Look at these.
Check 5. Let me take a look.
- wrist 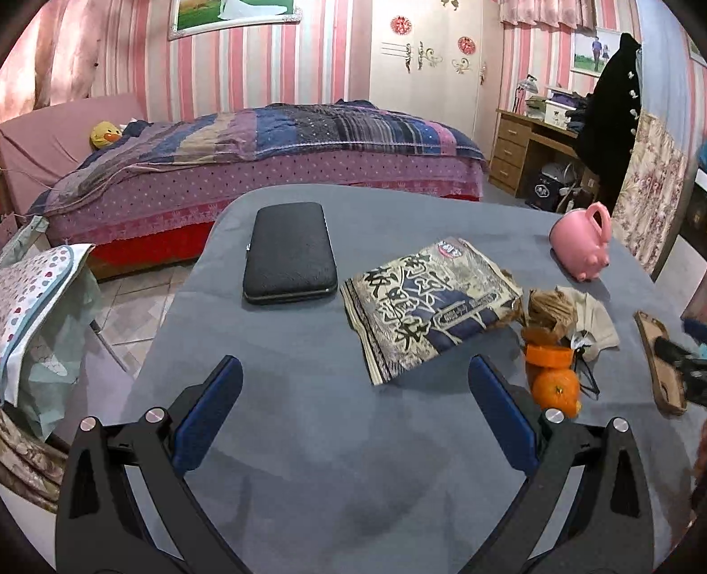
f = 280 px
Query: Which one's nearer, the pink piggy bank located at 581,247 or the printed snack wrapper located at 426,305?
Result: printed snack wrapper
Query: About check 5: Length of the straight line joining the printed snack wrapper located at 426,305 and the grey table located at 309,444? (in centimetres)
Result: 11.7
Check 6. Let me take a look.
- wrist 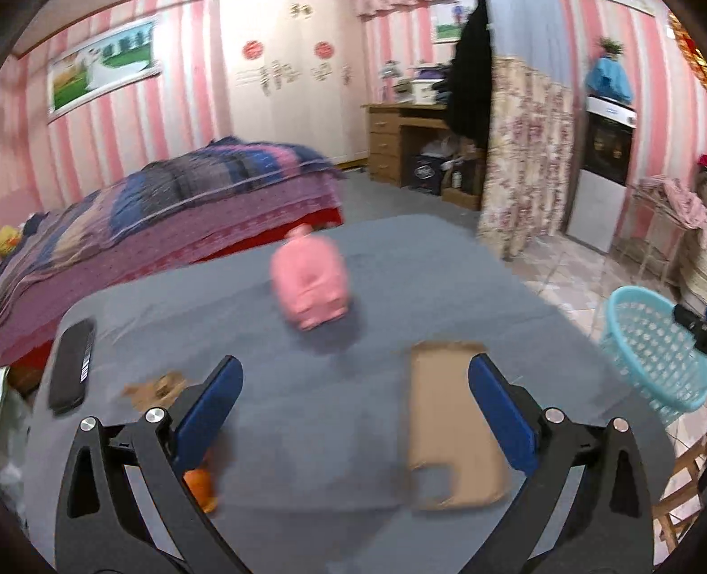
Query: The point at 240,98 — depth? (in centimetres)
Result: 184.5
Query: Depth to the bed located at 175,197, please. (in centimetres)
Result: 86.1
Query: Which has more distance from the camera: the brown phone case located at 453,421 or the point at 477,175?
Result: point at 477,175
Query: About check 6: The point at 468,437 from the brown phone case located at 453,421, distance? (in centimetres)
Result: 1.8
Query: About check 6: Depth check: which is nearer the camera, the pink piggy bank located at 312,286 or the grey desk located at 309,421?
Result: grey desk
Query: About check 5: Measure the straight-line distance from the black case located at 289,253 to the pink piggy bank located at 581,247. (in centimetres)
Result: 33.2
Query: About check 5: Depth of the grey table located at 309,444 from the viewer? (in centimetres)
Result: 13.6
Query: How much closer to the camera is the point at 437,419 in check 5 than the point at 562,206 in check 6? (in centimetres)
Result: 112.8
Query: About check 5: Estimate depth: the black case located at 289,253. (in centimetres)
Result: 24.9
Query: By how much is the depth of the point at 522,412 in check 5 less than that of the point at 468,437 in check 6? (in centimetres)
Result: 10.9
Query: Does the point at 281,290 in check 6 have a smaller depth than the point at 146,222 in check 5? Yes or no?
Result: yes
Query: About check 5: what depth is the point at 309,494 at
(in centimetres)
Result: 11.3
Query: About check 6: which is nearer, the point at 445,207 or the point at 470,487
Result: point at 470,487
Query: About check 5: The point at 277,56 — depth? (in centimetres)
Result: 194.4
